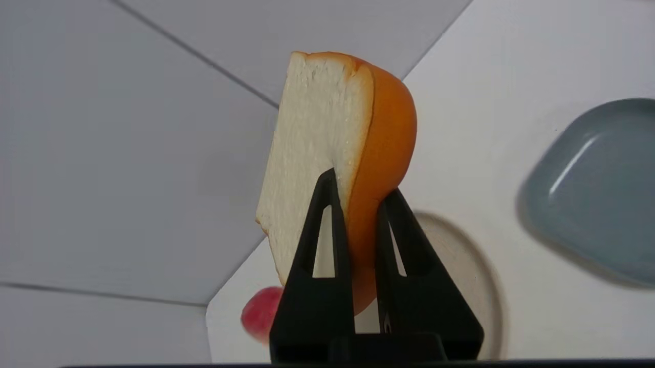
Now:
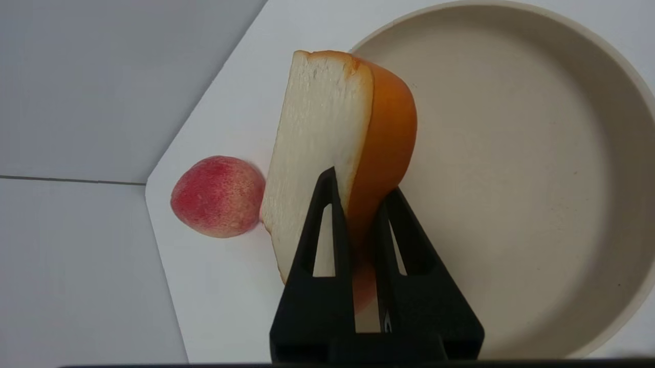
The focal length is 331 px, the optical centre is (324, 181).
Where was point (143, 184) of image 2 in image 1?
[205, 305]
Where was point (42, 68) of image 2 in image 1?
[169, 226]
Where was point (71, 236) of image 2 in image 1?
[153, 344]
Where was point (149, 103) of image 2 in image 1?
[223, 246]
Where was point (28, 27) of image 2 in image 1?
[172, 205]
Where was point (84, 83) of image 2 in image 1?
[188, 234]
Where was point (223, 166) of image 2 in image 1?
[275, 293]
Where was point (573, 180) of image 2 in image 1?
[475, 305]
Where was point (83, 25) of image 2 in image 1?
[199, 202]
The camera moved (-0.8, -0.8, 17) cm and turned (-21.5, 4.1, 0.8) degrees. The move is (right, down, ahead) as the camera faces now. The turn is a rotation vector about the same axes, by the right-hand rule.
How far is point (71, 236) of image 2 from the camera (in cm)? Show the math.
Same point in image 1: (153, 344)
Lens distortion: small
With the camera's turn undone = (153, 344) rotated by (21.5, -4.1, -0.8) degrees = (143, 214)
Shift in x = 143 - 71 = 72 px
Pixels from centre = 143 - 324 = -181 px
Depth = (focal length * move right - pixels from centre * move ahead) / shift = (331 * (-0.8) - (-181) * 17) / 72 = (-264.8 - (-3077)) / 72 = 2812.2 / 72 = 39.1 cm
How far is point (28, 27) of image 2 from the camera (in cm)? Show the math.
Same point in image 1: (172, 205)
Lens distortion: small
With the camera's turn undone = (172, 205) rotated by (21.5, -4.1, -0.8) degrees = (134, 79)
Shift in x = 134 - 28 = 106 px
Pixels from centre = 134 - 324 = -190 px
Depth = (focal length * move right - pixels from centre * move ahead) / shift = (331 * (-0.8) - (-190) * 17) / 106 = (-264.8 - (-3230)) / 106 = 2965.2 / 106 = 28.0 cm
